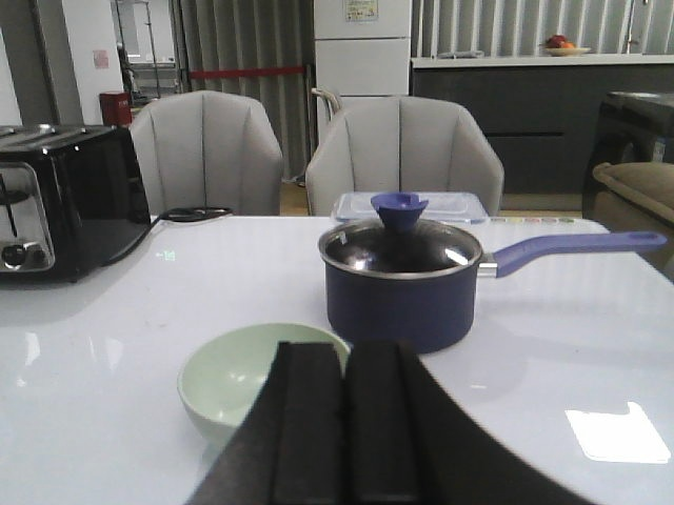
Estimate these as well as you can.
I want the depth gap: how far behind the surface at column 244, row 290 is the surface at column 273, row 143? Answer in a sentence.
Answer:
From the viewpoint, the surface at column 273, row 143 is farther than the surface at column 244, row 290 by approximately 33.7 inches.
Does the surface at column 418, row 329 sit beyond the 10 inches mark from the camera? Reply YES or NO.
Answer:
YES
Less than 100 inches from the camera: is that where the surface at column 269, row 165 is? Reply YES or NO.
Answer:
YES
